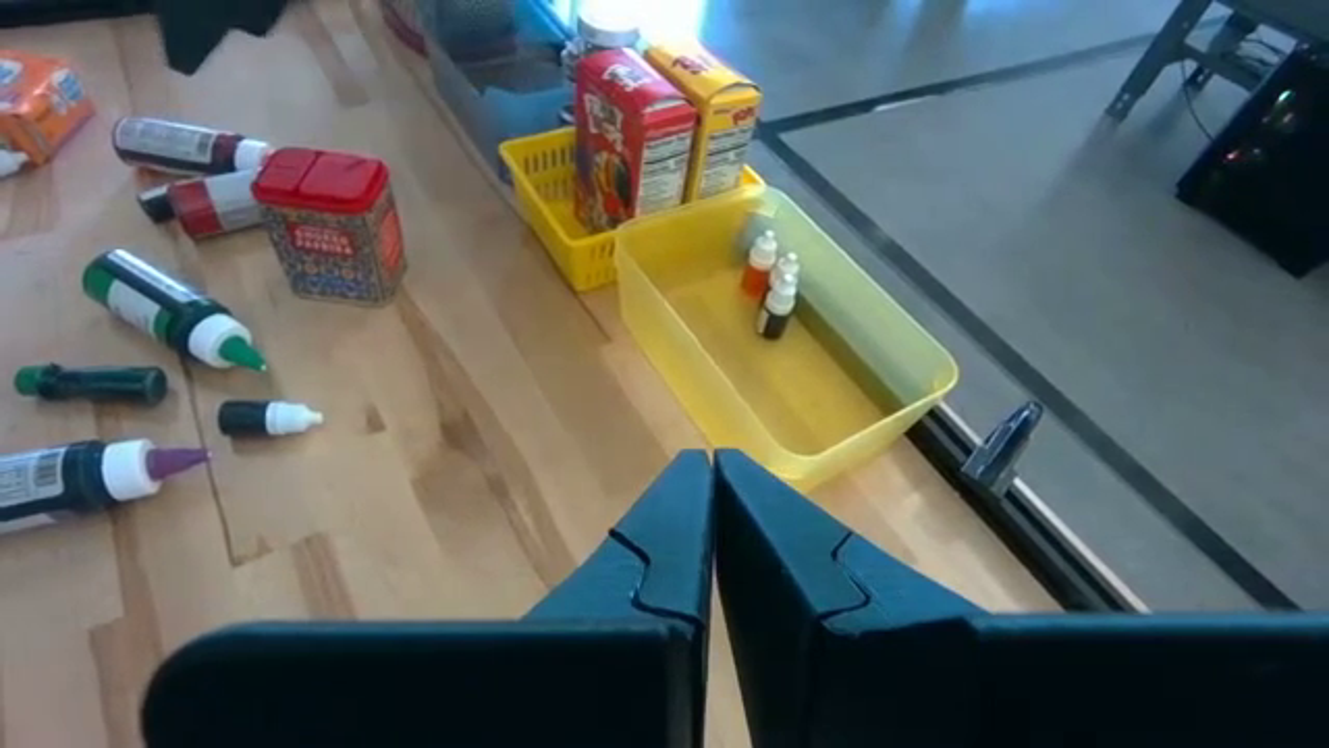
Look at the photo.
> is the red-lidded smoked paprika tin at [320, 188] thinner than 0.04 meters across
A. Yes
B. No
B. No
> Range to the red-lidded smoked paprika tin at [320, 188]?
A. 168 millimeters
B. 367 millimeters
B. 367 millimeters
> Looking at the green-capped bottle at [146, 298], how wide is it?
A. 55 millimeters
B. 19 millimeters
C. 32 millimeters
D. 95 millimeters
C. 32 millimeters
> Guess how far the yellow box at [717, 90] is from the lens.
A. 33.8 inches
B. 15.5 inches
B. 15.5 inches
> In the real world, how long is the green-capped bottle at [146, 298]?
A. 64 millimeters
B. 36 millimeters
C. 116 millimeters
C. 116 millimeters
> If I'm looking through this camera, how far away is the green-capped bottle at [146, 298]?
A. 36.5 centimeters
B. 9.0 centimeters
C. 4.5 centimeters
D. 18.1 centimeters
A. 36.5 centimeters
